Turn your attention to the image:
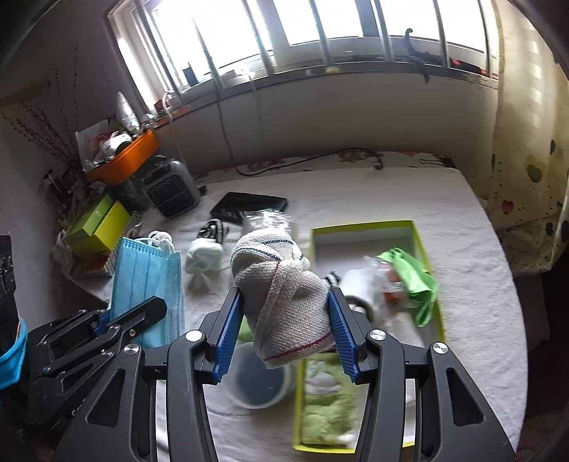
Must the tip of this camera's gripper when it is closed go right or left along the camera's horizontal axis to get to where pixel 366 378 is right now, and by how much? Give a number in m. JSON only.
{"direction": "right", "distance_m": 0.029}

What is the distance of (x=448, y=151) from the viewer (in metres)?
0.402

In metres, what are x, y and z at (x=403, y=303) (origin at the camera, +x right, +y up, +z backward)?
(0.132, -0.071, -0.206)

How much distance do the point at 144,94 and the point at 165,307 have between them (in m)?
0.716

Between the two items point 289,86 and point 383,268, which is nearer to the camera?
point 383,268

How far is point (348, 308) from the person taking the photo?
0.318ft

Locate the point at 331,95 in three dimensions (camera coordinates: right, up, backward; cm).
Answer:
(10.9, 32.4, -41.0)

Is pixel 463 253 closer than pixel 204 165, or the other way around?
pixel 463 253

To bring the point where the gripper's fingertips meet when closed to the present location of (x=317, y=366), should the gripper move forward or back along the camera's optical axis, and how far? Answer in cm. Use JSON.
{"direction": "forward", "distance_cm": 5.6}

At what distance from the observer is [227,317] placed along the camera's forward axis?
9.0 cm

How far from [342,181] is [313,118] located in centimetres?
18.3

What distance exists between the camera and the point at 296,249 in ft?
0.397

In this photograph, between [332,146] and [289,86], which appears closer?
[289,86]

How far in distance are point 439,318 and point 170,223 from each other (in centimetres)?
55.8

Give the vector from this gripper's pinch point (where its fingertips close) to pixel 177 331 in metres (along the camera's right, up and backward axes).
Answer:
(-0.082, -0.034, -0.013)

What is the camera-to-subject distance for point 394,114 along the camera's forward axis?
39.6 cm

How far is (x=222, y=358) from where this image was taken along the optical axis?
73 millimetres

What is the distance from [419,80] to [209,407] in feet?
2.274

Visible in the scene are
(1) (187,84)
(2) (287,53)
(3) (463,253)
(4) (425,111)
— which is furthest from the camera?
(1) (187,84)

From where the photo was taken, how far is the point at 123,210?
21.44 inches

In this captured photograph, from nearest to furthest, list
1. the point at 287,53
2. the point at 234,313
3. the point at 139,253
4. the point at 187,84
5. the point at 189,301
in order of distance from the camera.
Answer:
the point at 234,313
the point at 139,253
the point at 189,301
the point at 287,53
the point at 187,84

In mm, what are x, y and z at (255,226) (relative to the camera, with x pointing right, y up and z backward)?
(-37, 16, -293)

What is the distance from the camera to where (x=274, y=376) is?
172 mm

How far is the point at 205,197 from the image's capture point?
0.520m

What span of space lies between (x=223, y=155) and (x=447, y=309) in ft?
2.073

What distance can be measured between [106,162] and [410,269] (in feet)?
2.448

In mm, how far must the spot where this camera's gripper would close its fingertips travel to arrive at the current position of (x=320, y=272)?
173
